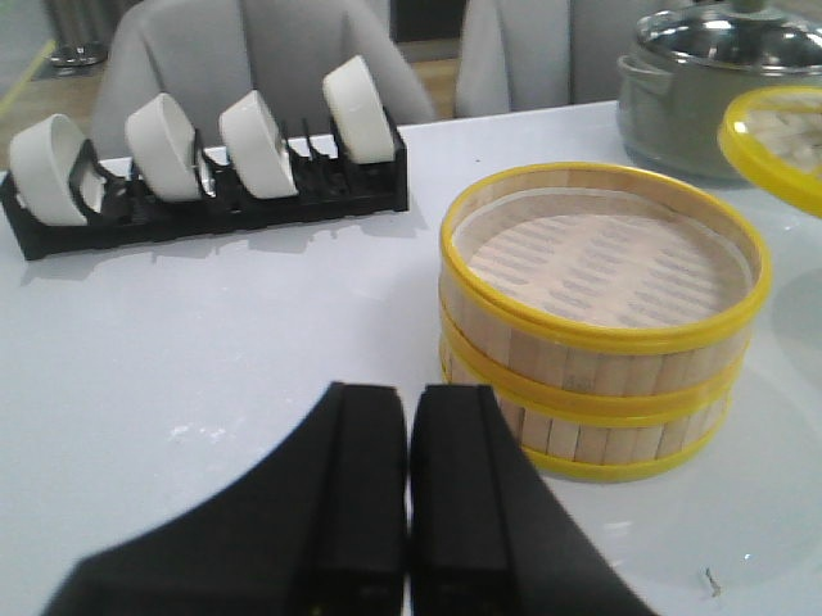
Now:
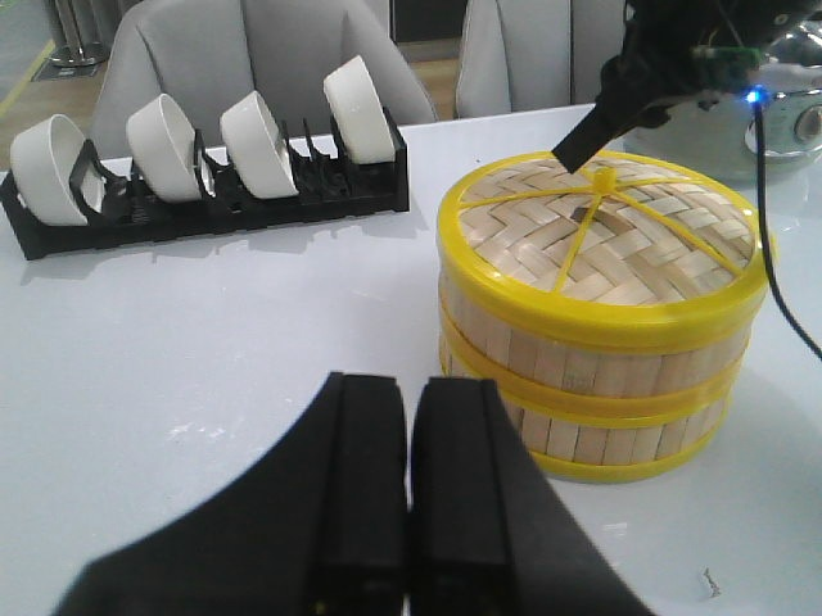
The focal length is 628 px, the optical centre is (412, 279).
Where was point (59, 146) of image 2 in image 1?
[58, 146]
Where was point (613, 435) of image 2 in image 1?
[614, 434]
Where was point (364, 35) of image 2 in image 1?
[363, 35]
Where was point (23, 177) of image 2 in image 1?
[22, 177]
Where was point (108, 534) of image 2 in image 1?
[109, 535]
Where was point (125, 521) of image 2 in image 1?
[125, 522]
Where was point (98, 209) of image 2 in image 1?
[97, 210]
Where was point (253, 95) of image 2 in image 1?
[252, 95]
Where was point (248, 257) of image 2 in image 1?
[248, 257]
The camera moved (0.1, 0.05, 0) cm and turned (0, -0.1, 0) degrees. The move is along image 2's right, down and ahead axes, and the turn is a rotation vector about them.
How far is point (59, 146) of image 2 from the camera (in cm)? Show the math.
Match in image 1: (58, 146)
Lens distortion: small
Corrected for the turn = (58, 146) rotated by (0, 0.1, 0) degrees = (59, 146)
Parallax in x = 59 - 59 = 0 px, too small to triangulate
Estimated depth: about 63.1 cm
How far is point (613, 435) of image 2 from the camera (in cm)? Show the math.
Match in image 1: (614, 434)
Lens distortion: small
Corrected for the turn = (614, 434) rotated by (0, 0.1, 0) degrees = (615, 434)
Parallax in x = 615 - 613 = 2 px, too small to triangulate
Estimated depth: about 39.9 cm
